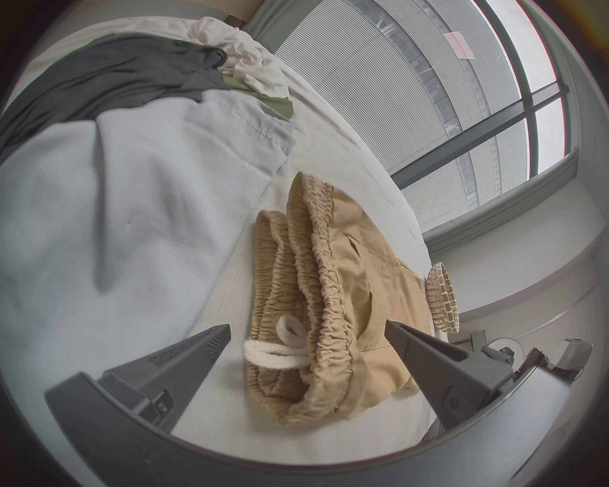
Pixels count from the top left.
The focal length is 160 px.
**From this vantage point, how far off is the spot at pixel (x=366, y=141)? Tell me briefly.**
From the viewpoint of this photo, the spot at pixel (x=366, y=141) is 1045mm away.

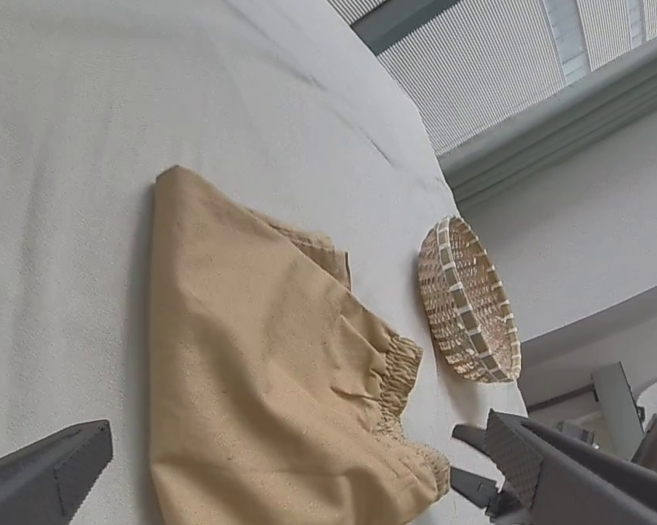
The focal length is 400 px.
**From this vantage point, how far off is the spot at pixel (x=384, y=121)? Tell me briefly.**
From the viewpoint of this photo, the spot at pixel (x=384, y=121) is 870mm away.

